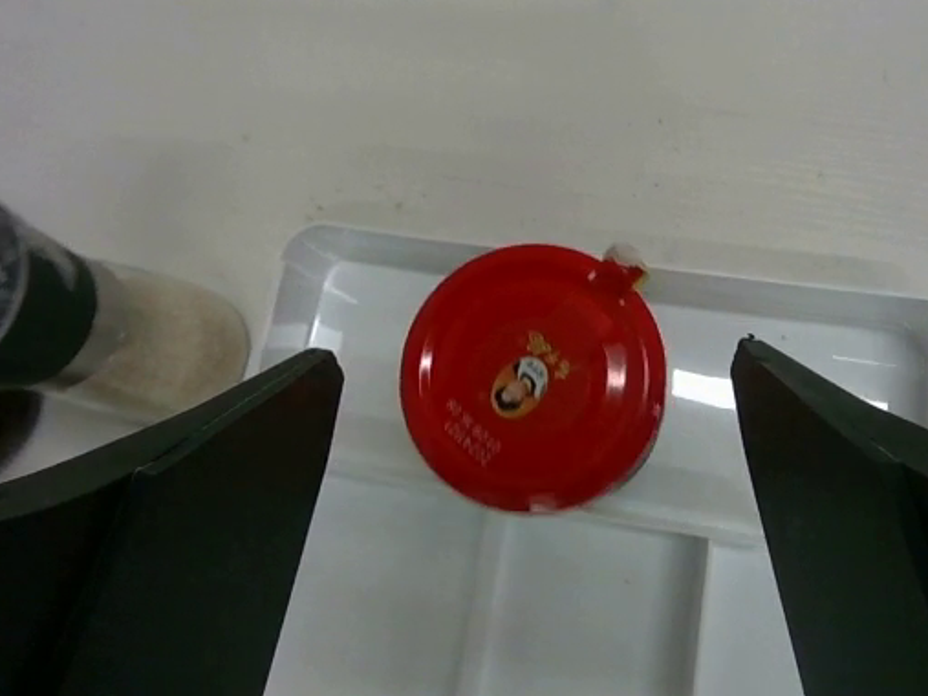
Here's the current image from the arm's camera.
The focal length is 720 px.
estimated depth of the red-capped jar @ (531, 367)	17.2 cm
